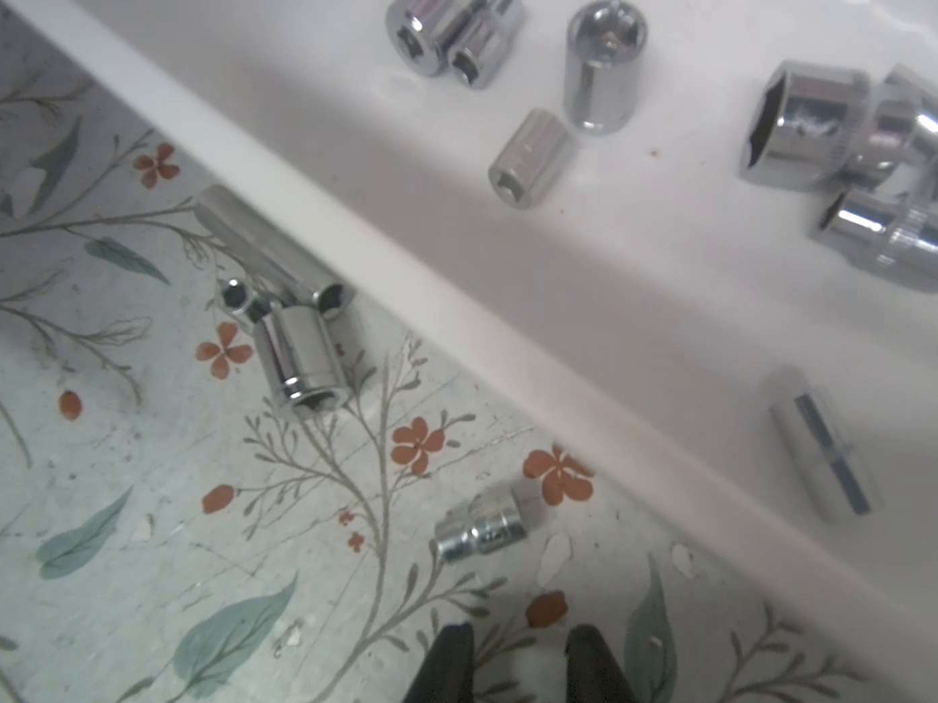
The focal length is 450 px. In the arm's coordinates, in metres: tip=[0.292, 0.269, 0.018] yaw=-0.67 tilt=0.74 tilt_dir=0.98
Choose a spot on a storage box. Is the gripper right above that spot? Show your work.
Storage box: pixel (646, 335)
Going straight down, the gripper lands at: (520, 647)
Offset right in the image ~ 0.031 m
Offset up in the image ~ 0.068 m
Image right, in the arm's axes = (cos(yaw), sin(yaw)) = (cos(-0.67), sin(-0.67)) = (0.784, -0.621)
Image up, in the arm's axes = (-sin(yaw), cos(yaw)) = (0.621, 0.784)
Move = offset right * image right + offset up * image up = 0.031 * (0.784, -0.621) + 0.068 * (0.621, 0.784) = (0.067, 0.034) m
Goal = tip + move = (0.292, 0.269) + (0.067, 0.034) = (0.359, 0.303) m
Distance to move = sqrt(0.067**2 + 0.034**2) = 0.075 m
Lined up (within 0.02 m)? 0.075 >= 0.02, so no
